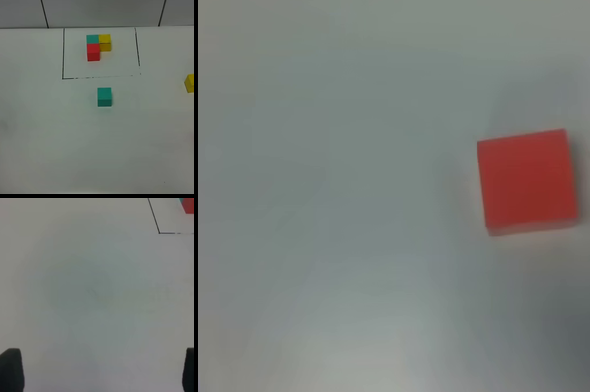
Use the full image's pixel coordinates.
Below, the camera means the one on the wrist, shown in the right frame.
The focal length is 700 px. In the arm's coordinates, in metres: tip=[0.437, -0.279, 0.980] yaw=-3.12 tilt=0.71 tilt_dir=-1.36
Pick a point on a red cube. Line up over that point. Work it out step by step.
Red cube: at (529, 181)
Going straight down, the gripper lands at: (471, 365)
Gap right in the image ~ 0.030 m
Gap up in the image ~ 0.076 m
Image right, in the arm's axes = (cos(yaw), sin(yaw)) = (cos(-3.12), sin(-3.12)) = (-1.000, -0.022)
Image up, in the arm's axes = (-sin(yaw), cos(yaw)) = (0.022, -1.000)
Move = gap right * image right + gap up * image up = 0.030 * (-1.000, -0.022) + 0.076 * (0.022, -1.000) = (-0.028, -0.077) m
Goal = tip + move = (0.437, -0.279) + (-0.028, -0.077) = (0.409, -0.356) m
Length of the move = sqrt((-0.028)**2 + (-0.077)**2) = 0.082 m
Lined up before the move (within 0.02 m)? 0.082 >= 0.02, so no
